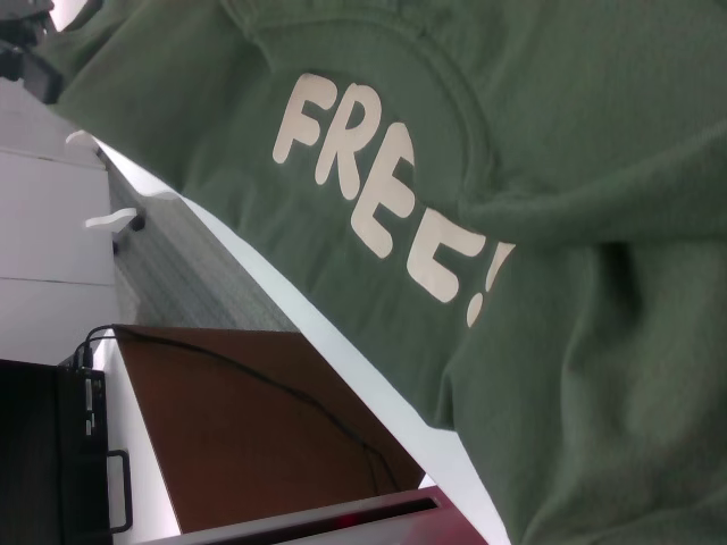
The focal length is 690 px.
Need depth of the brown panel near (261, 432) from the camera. 36.1 in.
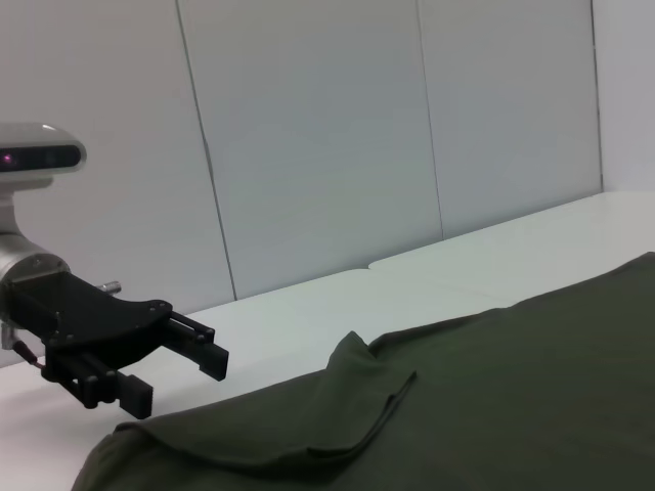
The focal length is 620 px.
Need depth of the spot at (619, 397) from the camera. 17.3 in.
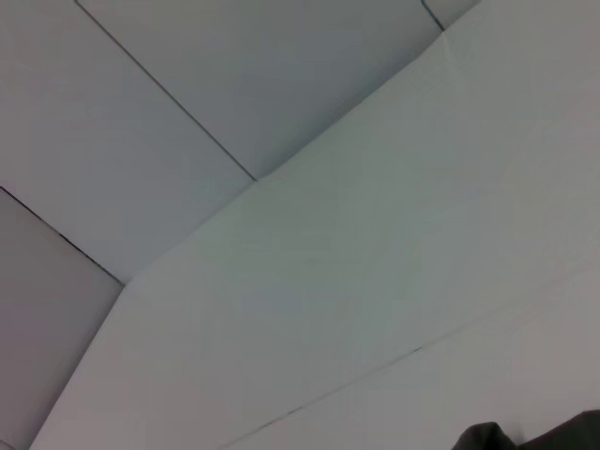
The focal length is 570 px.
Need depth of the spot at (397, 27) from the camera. 32.3 in.
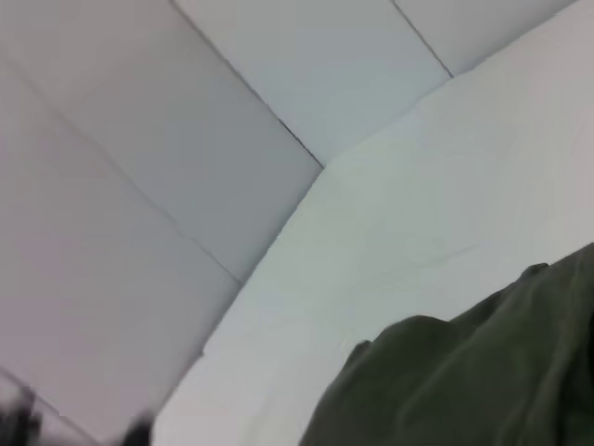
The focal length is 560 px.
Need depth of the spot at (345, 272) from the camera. 29.5 in.
